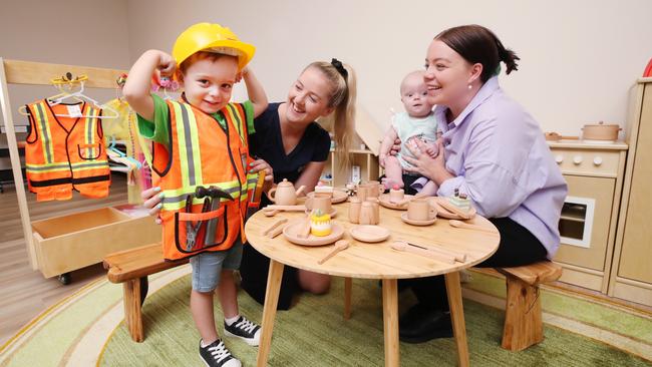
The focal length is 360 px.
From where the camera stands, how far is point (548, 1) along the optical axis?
2.24 meters

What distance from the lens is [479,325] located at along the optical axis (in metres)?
1.76

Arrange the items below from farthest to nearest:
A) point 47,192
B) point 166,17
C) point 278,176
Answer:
1. point 166,17
2. point 47,192
3. point 278,176

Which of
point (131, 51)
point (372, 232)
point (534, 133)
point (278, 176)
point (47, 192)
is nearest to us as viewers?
point (372, 232)

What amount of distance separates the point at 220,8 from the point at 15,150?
9.70 ft

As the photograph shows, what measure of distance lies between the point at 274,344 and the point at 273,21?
3.22 meters

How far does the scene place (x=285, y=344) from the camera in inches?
63.4

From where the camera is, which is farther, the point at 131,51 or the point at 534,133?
the point at 131,51

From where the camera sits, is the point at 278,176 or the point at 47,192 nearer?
the point at 278,176

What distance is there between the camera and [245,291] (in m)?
2.12

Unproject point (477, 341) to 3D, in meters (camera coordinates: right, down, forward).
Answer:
(0.69, 0.72, 1.62)

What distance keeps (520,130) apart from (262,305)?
4.96 ft

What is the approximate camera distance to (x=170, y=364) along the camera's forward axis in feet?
4.87

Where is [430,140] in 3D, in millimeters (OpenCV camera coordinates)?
(562, -229, 1917)

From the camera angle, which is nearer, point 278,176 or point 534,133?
point 534,133

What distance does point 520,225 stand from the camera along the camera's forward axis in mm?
1452

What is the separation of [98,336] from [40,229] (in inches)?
48.5

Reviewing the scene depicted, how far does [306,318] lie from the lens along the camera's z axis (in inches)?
71.6

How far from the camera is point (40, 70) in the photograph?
223 cm

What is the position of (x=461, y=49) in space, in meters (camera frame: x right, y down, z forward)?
(0.55, -0.55, 1.46)

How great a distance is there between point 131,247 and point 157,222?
137 centimetres

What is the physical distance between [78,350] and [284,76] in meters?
2.93

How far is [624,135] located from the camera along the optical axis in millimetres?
2168
